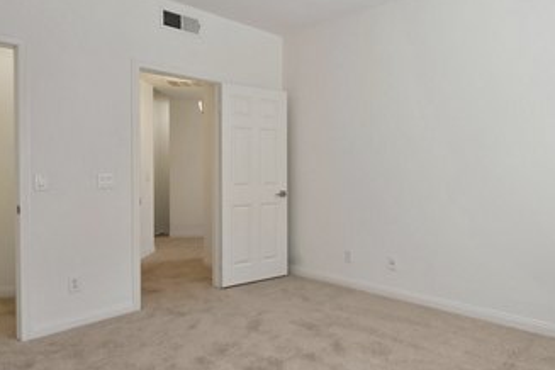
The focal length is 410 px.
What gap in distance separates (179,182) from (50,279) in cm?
466

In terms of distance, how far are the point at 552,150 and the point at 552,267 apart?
857 mm

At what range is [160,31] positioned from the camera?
3.85 meters

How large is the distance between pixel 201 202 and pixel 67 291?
15.0 feet

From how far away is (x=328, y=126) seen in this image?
439 cm

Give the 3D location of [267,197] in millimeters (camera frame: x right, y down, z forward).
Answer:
(-68, 131, 4576)

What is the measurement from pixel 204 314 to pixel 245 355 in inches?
35.3

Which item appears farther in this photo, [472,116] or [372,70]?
[372,70]

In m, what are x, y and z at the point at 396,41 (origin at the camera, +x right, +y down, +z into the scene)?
(1.14, -1.36, 3.68)

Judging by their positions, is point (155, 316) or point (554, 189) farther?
point (155, 316)

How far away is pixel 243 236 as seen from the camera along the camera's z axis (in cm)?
441

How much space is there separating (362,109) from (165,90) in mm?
4429

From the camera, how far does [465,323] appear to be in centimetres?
310

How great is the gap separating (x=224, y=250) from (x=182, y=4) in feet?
7.92

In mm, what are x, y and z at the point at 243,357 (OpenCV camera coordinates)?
(-188, 1108, 2757)

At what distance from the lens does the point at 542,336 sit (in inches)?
109

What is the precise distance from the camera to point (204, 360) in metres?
2.75

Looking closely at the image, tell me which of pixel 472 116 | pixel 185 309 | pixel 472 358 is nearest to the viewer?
pixel 472 358

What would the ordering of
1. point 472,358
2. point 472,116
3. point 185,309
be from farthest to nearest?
point 185,309 > point 472,116 > point 472,358

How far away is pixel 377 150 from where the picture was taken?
3908 mm

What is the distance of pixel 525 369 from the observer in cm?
235

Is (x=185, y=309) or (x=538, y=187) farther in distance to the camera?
(x=185, y=309)

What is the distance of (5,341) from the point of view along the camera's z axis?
3.23 meters
